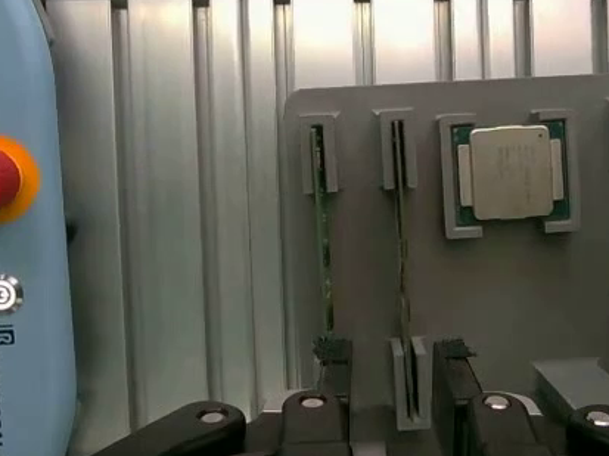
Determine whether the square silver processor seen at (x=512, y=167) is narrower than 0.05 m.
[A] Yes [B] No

A

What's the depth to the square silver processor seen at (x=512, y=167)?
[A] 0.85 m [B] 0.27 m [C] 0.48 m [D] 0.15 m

B

